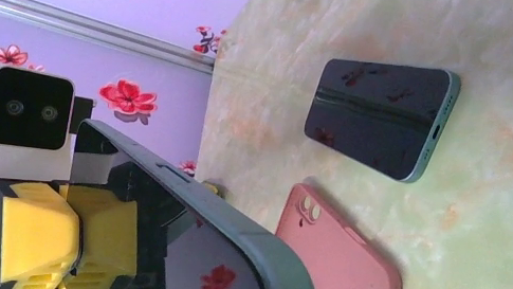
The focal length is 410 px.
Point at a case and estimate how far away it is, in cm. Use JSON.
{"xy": [358, 284], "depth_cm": 27.7}
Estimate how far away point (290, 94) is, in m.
0.449
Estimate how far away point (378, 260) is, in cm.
26.0
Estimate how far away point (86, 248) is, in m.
0.160
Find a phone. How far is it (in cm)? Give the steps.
Pixel: (377, 112)
Endpoints: (356, 160), (398, 66)
Size in the image = √((398 − 356)² + (160 − 66)²) = 103 px
True size ≈ 6.9 cm
Depth = focal length × true size / size in the image = 410 × 6.9 / 103 = 27.5 cm
